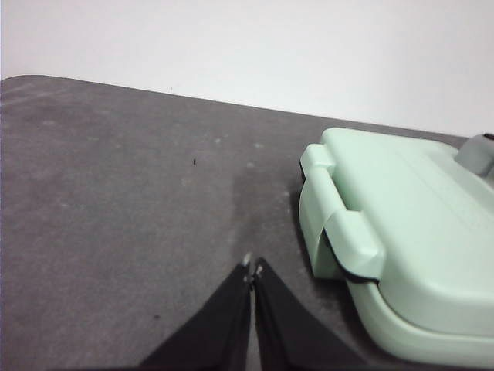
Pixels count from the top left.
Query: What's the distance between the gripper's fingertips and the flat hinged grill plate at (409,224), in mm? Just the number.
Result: 164
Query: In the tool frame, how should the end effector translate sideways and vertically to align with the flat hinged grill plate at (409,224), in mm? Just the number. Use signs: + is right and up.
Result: 108, -41
